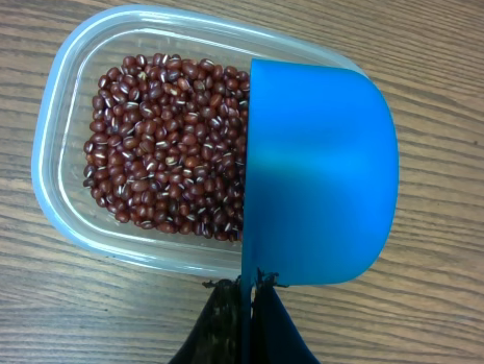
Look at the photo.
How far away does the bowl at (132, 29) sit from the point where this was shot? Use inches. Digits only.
6.0

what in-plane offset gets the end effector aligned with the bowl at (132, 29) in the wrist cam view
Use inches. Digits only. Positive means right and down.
(-2.2, -2.7)

